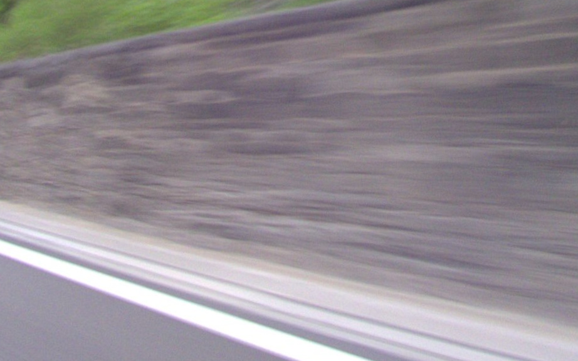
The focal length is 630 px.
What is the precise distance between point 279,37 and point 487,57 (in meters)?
2.27

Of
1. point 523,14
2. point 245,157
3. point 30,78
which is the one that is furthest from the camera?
point 30,78

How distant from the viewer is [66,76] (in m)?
9.52

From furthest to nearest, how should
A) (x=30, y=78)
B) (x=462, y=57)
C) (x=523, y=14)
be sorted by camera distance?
1. (x=30, y=78)
2. (x=462, y=57)
3. (x=523, y=14)

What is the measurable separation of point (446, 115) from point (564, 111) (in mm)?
918

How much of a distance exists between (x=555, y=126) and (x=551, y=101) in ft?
0.63

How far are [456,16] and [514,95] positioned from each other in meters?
0.81

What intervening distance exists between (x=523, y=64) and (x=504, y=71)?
6.2 inches

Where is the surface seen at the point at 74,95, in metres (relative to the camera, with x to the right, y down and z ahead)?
(-3.23, -1.25, 9.38)

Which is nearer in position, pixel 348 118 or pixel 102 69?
pixel 348 118

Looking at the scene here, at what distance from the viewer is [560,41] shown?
4.32m

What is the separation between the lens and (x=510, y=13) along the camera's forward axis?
4581mm

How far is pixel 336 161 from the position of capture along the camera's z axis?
5.77 m

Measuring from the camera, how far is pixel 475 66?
4.81 meters

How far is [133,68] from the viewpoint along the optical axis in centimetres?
815

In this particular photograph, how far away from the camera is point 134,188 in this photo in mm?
8117

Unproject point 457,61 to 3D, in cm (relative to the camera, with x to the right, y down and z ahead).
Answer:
(136, -93, 494)

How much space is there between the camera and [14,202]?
1093cm

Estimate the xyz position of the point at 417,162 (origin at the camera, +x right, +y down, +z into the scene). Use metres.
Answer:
(1.06, -0.15, 5.15)

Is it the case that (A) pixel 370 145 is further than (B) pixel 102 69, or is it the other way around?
(B) pixel 102 69

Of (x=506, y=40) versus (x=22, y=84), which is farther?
(x=22, y=84)

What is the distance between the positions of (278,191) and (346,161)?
1.01m

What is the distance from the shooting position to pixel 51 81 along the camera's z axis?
32.7 ft
